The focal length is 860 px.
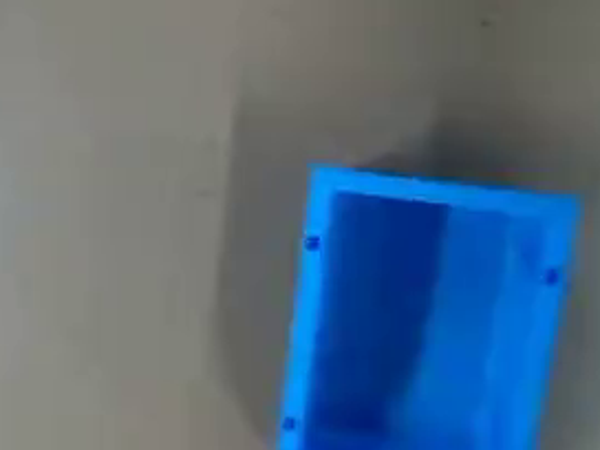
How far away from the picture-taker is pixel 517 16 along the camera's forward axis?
0.442 meters

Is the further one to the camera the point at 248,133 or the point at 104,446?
the point at 104,446

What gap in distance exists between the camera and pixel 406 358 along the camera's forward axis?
18.77 inches

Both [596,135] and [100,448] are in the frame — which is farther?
[100,448]

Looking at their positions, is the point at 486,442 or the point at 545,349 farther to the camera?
the point at 486,442

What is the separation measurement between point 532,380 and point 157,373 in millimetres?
211

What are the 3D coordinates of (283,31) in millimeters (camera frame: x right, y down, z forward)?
(-10, -103, 456)

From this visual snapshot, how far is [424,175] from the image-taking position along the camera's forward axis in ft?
1.512

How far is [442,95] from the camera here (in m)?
0.453

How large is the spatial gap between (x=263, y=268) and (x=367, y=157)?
8.3 cm

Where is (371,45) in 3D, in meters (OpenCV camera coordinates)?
(0.036, -0.094, 0.452)

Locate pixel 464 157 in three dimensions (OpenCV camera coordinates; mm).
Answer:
(83, -35, 457)

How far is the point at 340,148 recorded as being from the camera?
1.520 feet

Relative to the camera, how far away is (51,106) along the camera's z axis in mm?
477

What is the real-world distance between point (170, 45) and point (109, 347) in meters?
0.181

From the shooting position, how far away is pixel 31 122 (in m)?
0.480

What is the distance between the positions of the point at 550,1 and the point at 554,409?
0.210 meters

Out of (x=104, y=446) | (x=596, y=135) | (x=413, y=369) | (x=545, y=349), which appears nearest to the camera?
(x=545, y=349)

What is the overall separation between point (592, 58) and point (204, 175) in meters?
0.205

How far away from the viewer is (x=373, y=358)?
0.479 metres

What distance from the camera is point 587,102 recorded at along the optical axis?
0.446 meters

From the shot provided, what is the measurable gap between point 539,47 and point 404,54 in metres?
0.065

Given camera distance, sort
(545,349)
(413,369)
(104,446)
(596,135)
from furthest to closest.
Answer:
(104,446), (413,369), (596,135), (545,349)
